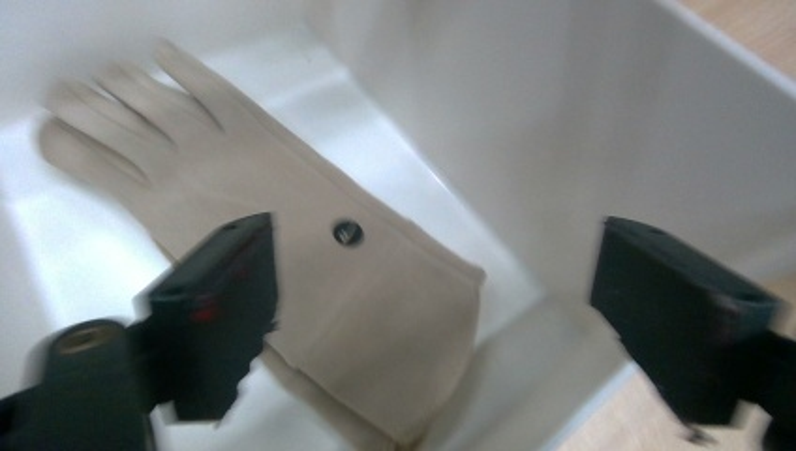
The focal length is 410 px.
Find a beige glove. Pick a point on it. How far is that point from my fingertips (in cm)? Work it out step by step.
Where the fingertips would meet: pixel (432, 252), depth ≈ 11.4 cm
Beige glove: pixel (199, 164), depth ≈ 19.5 cm
Ahead = object depth - fingertip depth = 19.5 - 11.4 = 8.1 cm
Right of the fingertips ≈ -10.5 cm
Down from the fingertips ≈ -3.7 cm
Straight-line distance = sqrt(ahead^2 + right^2 + down^2) = sqrt(8.1^2 + (-10.5)^2 + (-3.7)^2) = 13.8 cm
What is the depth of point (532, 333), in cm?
20.3
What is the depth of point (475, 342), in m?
0.198
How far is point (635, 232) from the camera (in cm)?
8.4
